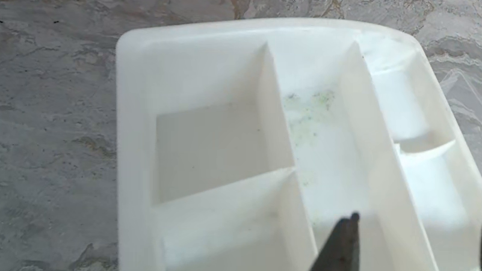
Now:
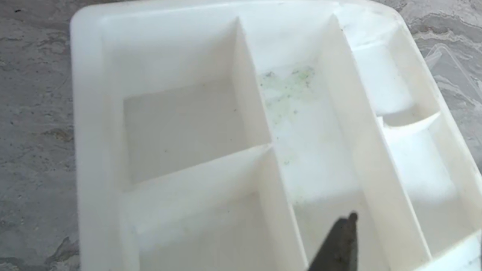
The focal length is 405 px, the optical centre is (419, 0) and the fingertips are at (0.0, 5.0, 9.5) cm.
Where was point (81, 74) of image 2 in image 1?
[124, 93]
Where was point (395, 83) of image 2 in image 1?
[411, 109]
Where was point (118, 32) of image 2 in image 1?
[158, 54]
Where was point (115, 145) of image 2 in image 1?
[151, 163]
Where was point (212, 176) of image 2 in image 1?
[237, 196]
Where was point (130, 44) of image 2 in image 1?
[167, 65]
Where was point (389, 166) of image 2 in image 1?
[404, 192]
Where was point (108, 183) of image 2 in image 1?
[144, 200]
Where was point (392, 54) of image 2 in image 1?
[409, 80]
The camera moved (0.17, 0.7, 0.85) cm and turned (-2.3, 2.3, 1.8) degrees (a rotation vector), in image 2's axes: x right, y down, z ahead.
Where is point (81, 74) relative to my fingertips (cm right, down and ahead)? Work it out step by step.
Match in image 1: (124, 93)
Lens distortion: small
With the camera's turn undone = (124, 93) rotated by (2.3, -2.3, -1.8) degrees = (104, 88)
Shift in x = 104 − 81 = 23 px
Pixels from centre = 104 − 419 = -315 px
Depth = (focal length × move right − pixels from centre × move ahead) / shift = (405 × 0.17 − (-315) × 0.85) / 23 = (68.85 − (-267.75)) / 23 = 336.6 / 23 = 14.6 cm
Right of the camera ≈ -12.2 cm
Down from the camera ≈ 2.5 cm
From the fingertips = (right, down, depth) − fingertips = (-12.2, 2.5, 14.6) − (0.0, 5.0, 9.5) = (-12.2, -2.5, 5.1) cm
If I closed now, would that point be between the fingertips? no
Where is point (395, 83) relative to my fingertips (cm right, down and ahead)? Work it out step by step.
Match in image 1: (411, 109)
Lens distortion: small, but non-square pixels can throw off triangulation
Depth by eye ≈ 25.3 cm
Right of the camera ≈ -1.5 cm
Down from the camera ≈ 4.9 cm
From the fingertips = (right, down, depth) − fingertips = (-1.5, 4.9, 25.3) − (0.0, 5.0, 9.5) = (-1.5, -0.1, 15.8) cm
If I closed now, would that point be between the fingertips? no
